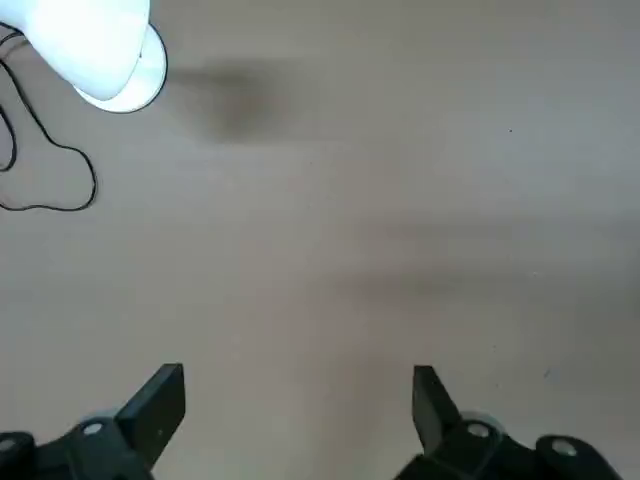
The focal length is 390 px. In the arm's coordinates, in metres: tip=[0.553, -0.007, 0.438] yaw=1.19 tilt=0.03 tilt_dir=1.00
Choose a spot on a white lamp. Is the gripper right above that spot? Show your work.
White lamp: pixel (99, 51)
Spot straight below the gripper: (313, 240)
Error right in the picture ≈ -0.153 m
Error up in the picture ≈ 0.177 m
Picture right, in the arm's axes = (cos(yaw), sin(yaw)) = (cos(1.19), sin(1.19)) = (0.372, 0.928)
Picture up, in the arm's axes = (-sin(yaw), cos(yaw)) = (-0.928, 0.372)
Move = error right × picture right + error up × picture up = -0.153 × (0.372, 0.928) + 0.177 × (-0.928, 0.372) = (-0.221, -0.076) m
New position = tip + move = (0.553, -0.007) + (-0.221, -0.076) = (0.332, -0.083) m
Distance to move = √((-0.221)² + (-0.076)²) = 0.234 m
Lined up (within 0.02 m)? 0.234 ≥ 0.02, so no
